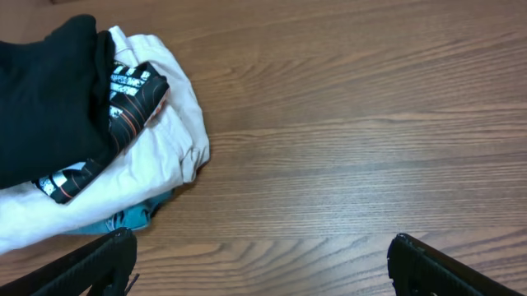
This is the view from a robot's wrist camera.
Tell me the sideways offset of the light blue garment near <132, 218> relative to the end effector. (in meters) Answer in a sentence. The left/right displacement of the light blue garment relative to the tool tip is 0.16 m left.
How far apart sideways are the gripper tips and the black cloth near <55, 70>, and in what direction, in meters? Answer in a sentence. Laterally, the black cloth near <55, 70> lies away from the gripper tips by 0.24 m left.
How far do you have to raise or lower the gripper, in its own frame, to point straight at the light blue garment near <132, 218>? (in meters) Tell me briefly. It's 0.15 m down.
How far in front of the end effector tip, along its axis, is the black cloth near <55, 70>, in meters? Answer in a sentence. Depth-wise, along the approach, the black cloth near <55, 70> lies in front of the fingers by 0.24 m.
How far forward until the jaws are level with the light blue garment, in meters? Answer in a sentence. Along the gripper's pointing direction, the light blue garment lies ahead of the fingertips by 0.18 m.
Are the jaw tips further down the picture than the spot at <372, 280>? No.
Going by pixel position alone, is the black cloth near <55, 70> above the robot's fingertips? Yes.
